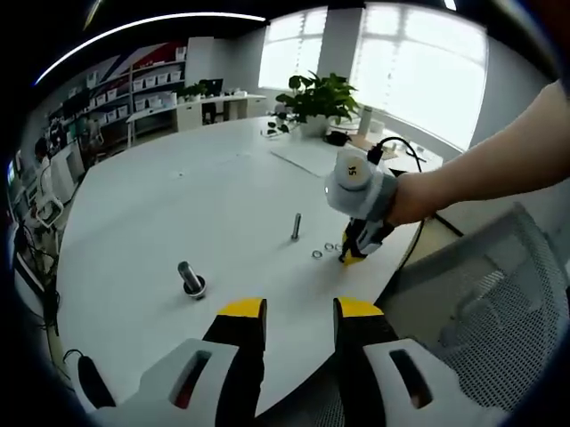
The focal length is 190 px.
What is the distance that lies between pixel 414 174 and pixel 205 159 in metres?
0.627

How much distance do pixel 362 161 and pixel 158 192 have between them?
0.508m

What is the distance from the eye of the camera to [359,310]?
9.0 centimetres

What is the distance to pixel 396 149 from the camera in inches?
41.82

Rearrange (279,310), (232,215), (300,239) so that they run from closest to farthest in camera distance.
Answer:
(279,310), (300,239), (232,215)

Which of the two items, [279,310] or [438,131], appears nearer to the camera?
[279,310]

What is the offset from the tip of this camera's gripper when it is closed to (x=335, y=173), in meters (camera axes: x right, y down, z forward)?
(0.043, -0.096, 0.067)

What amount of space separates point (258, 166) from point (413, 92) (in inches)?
94.67

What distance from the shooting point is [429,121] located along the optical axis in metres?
1.714

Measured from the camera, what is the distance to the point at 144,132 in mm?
3372

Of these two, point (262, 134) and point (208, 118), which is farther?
point (208, 118)

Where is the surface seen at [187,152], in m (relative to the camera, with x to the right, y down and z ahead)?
(-0.435, -0.255, 0.632)

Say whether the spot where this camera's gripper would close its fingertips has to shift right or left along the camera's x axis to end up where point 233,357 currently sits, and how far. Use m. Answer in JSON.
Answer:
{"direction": "left", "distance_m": 0.020}

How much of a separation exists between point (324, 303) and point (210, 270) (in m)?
0.190

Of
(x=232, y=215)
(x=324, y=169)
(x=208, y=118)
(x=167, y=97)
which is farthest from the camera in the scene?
(x=208, y=118)

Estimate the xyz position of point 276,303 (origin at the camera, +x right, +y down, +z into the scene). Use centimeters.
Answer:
(-2.9, 12.8, 25.6)

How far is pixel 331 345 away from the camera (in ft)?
0.698

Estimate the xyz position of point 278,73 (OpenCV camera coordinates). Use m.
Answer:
(-0.373, -2.940, 3.051)

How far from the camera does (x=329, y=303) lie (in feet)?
0.870

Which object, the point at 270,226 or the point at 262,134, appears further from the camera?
the point at 262,134

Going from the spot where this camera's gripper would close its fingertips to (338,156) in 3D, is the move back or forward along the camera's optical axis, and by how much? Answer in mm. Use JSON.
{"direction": "forward", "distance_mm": 65}

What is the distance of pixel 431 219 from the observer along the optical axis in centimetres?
197.7

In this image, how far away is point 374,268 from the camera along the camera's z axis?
0.327 metres

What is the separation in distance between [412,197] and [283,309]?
0.752ft

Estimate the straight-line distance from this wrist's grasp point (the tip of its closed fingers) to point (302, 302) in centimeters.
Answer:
15.9

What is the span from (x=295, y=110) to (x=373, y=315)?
3.114 feet

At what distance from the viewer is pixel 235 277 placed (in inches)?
10.99
